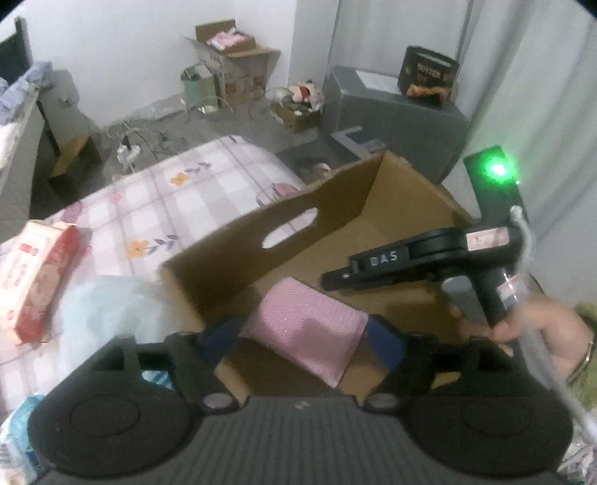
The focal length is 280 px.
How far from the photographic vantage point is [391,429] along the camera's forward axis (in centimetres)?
4.8

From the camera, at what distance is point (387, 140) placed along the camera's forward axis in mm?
1007

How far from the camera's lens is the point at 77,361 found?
0.149 meters

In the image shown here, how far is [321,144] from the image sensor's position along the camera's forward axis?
1.967ft

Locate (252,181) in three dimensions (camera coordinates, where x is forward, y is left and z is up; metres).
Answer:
(0.436, 0.082, 0.116)

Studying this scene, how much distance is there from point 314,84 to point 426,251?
1607 millimetres

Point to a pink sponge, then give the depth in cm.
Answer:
(306, 328), 27.4 cm

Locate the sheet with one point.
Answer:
(179, 202)

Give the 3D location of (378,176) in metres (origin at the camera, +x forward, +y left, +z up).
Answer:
(0.349, -0.099, 0.101)

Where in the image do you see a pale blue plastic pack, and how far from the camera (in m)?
(105, 306), 0.181 m

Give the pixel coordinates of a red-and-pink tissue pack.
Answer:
(34,276)

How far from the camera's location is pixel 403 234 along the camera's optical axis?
1.193ft

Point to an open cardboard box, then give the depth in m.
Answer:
[231, 254], 0.261 m

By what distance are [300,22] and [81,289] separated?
59.45 inches

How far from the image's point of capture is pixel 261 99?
152.1 cm

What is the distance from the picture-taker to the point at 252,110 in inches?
57.34

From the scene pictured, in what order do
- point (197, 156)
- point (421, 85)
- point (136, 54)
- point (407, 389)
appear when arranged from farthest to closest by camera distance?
point (136, 54) → point (421, 85) → point (197, 156) → point (407, 389)

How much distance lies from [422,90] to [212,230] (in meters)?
0.947

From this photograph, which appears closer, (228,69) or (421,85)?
(421,85)

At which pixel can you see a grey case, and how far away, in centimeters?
(396, 112), 89.4 centimeters

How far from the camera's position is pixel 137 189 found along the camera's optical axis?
40.8 cm

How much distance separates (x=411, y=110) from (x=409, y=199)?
77.1 centimetres

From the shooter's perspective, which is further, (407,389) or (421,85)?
(421,85)
